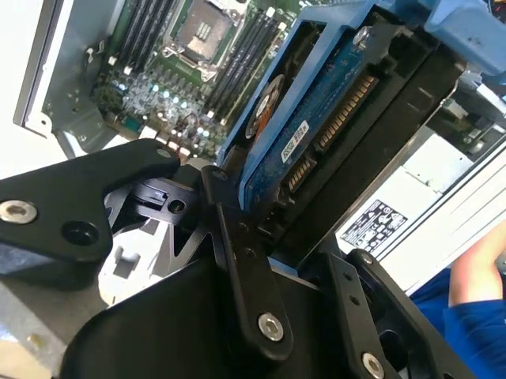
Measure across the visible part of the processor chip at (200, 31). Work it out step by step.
True size ≈ 5.0 cm
Edge pixels: (183, 22), (220, 42)
Size in the image = √((220 - 183)² + (42 - 22)²) = 42 px
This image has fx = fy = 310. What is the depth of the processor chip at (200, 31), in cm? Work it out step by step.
Depth = focal length · true size / size in the image = 310 · 5.0 / 42 = 36.9 cm
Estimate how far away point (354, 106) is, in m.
0.093
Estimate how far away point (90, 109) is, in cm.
37.8
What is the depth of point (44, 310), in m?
0.058
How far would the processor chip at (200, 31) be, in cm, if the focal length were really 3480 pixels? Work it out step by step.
Depth = focal length · true size / size in the image = 3480 · 5.0 / 42 = 414.3 cm
